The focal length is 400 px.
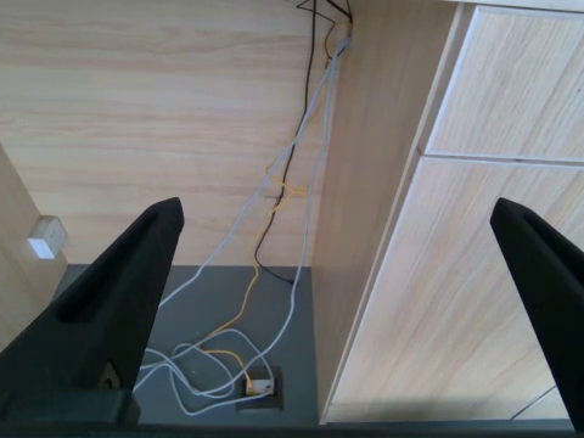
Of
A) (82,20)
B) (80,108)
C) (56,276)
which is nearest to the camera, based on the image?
(82,20)

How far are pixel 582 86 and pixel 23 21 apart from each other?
843mm

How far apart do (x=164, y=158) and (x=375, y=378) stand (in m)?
0.637

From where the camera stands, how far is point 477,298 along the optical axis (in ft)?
1.683

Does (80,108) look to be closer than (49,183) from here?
Yes

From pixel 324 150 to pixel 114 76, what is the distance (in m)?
0.435

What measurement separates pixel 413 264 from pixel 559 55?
0.247m

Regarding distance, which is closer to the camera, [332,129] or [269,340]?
[332,129]

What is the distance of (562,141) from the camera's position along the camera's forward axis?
1.117 ft

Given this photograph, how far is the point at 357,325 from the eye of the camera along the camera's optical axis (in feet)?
1.858

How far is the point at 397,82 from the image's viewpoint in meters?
0.416

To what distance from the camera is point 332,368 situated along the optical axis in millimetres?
740

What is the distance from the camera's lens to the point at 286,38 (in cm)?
75.6

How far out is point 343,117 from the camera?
2.378ft

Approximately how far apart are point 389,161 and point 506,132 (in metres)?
0.124

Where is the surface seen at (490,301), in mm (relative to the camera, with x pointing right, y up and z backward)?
(254, -106, -516)

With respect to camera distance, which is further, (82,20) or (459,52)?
(82,20)

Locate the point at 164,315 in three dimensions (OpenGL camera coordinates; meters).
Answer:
(-0.331, -0.258, -1.103)

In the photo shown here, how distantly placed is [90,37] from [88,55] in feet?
0.119

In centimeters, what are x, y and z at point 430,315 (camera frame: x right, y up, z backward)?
(18.4, -13.0, -54.0)

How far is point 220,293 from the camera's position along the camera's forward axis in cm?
113.0

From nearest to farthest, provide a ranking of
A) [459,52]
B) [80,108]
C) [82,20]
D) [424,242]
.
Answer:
[459,52] → [424,242] → [82,20] → [80,108]

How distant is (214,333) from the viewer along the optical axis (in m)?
1.053
